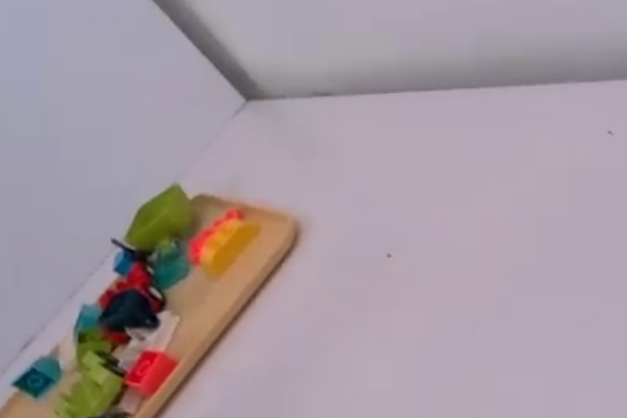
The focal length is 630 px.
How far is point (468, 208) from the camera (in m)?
0.44
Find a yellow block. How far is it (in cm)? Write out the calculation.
Position in the image: (225, 243)
Edges: (203, 267), (249, 221)
Size in the image = sqrt((249 - 203)**2 + (267 - 221)**2) = 65 px
True size ~ 5.9 cm
Distance = focal length * true size / size in the image = 630 * 5.9 / 65 = 57.2 cm
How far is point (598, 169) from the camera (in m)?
0.39
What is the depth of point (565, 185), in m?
0.40
